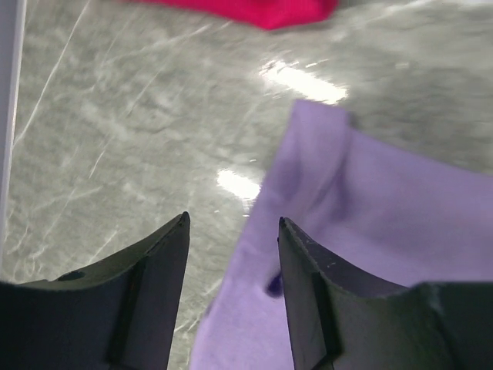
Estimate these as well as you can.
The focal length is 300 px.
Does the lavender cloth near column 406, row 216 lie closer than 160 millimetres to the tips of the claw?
yes

